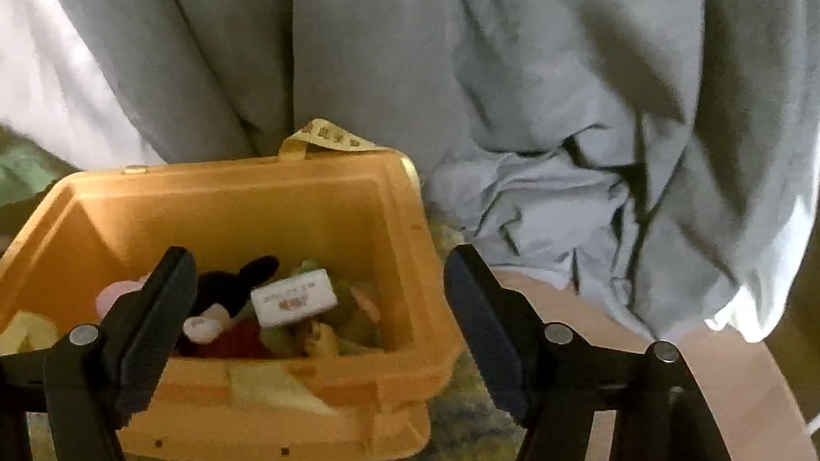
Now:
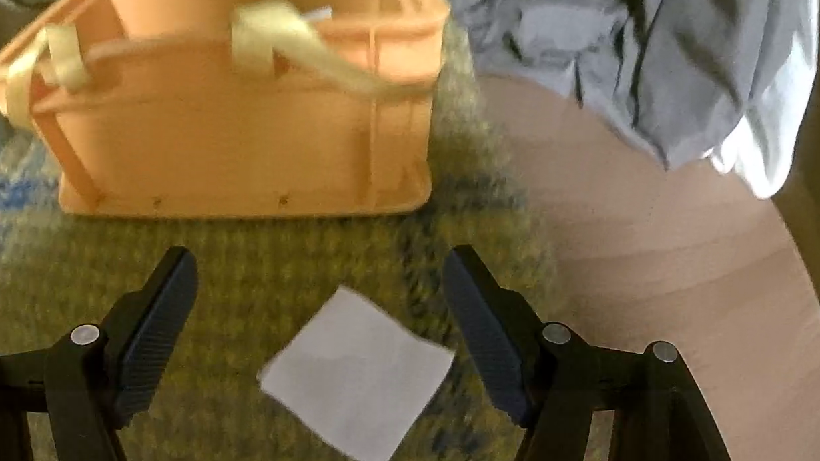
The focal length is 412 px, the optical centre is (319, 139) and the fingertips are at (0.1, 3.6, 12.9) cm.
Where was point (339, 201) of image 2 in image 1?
[341, 451]
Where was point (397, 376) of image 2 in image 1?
out of view
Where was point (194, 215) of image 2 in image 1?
out of view
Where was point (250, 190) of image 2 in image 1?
[254, 439]
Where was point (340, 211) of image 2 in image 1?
out of view
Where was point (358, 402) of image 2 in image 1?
out of view
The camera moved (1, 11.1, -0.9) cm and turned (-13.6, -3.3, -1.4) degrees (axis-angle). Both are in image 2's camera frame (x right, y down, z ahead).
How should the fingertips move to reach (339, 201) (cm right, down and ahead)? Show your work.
Same point in image 1: (341, 451)
Lens distortion: too large to triangulate
Depth ≈ 26.5 cm
Right of the camera = (x - centre x) * depth / focal length = (339 - 319) * 26.5 / 412 = 1.3 cm
Down from the camera = (y - centre y) * depth / focal length = (201 - 139) * 26.5 / 412 = 4.0 cm
From the fingertips = (right, down, depth) - fingertips = (1.3, 4.0, 26.5) - (0.1, 3.6, 12.9) = (1.2, 0.4, 13.6) cm
Between the fingers? no
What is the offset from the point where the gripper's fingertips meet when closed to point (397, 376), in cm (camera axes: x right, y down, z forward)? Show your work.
Same point in image 1: out of view, so can't triangulate
Depth ≈ 18.0 cm
Right of the camera ≈ 3.9 cm
Down from the camera ≈ 12.0 cm
From the fingertips = (right, down, depth) - fingertips = (3.9, 12.0, 18.0) - (0.1, 3.6, 12.9) = (3.8, 8.4, 5.1) cm
Between the fingers? no
